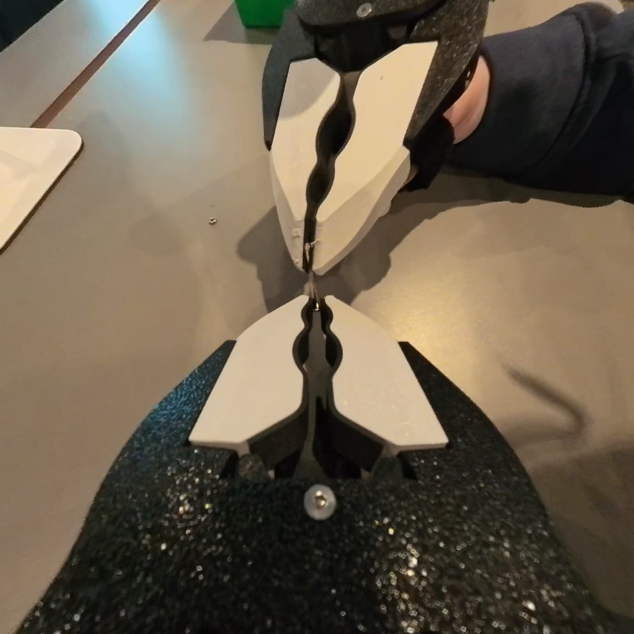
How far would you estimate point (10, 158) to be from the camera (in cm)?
26.0

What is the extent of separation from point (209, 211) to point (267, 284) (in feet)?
0.29

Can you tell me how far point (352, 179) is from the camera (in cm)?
10.2

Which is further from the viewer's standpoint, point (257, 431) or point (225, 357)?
point (225, 357)

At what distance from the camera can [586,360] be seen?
149 mm

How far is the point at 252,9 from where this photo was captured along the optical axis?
31.9cm

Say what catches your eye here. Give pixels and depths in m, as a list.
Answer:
- small silver screw (311, 286): 0.129 m
- loose nut (211, 221): 0.211 m
- white tray (41, 164): 0.253 m

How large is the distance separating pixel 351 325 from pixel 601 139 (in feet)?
0.68

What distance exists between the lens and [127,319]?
18.2 cm

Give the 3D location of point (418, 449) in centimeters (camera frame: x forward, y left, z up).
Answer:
(6.3, -2.4, -3.2)

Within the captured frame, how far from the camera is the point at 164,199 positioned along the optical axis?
0.23 m

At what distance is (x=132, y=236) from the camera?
21.3 cm

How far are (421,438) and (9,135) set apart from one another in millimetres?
459

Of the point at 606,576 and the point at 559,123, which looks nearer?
the point at 606,576

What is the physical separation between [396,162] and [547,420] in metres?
0.15

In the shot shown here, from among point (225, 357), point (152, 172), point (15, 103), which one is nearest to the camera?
point (225, 357)

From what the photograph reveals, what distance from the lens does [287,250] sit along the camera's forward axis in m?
0.20

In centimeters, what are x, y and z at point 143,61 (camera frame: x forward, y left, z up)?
(32.5, 21.3, 31.3)
